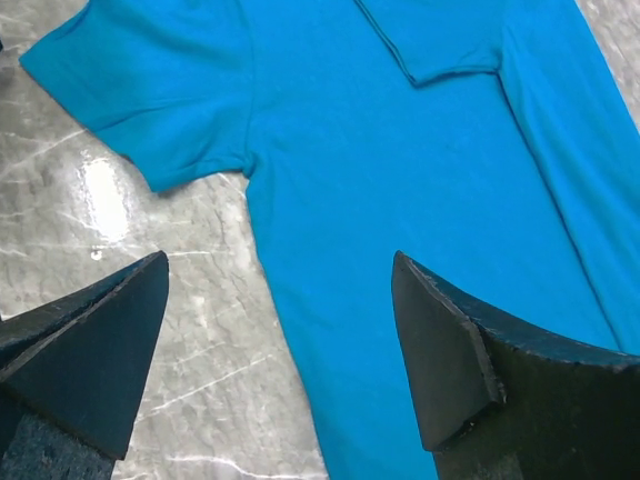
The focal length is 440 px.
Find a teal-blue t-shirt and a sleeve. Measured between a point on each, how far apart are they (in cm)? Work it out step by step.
Teal-blue t-shirt: at (229, 58), depth ≈ 34.0 cm
Sleeve: at (149, 66), depth ≈ 33.3 cm
Difference in the image plane ≈ 6.1 cm
Depth difference = 34.0 − 33.3 = 0.7 cm
Total distance = √(difference in the image plane² + depth difference²) = √(6.1² + 0.7²) = 6.1 cm
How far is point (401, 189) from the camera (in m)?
0.34
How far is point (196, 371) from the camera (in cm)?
30.6
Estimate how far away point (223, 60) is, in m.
0.34
